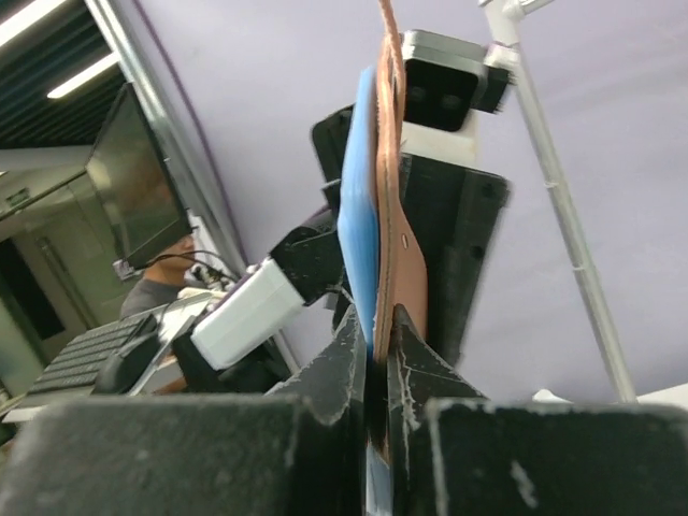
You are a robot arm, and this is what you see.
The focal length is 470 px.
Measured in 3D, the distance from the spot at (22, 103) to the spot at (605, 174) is 4.27 m.
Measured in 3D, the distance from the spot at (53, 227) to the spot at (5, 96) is 1.84 m.
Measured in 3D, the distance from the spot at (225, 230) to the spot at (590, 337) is 0.60 m.
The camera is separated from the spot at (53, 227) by 5.04 m.
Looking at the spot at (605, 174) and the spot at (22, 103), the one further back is the spot at (22, 103).
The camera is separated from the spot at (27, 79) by 3.44 m.
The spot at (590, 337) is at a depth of 0.68 m.
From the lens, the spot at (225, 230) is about 0.77 m away.
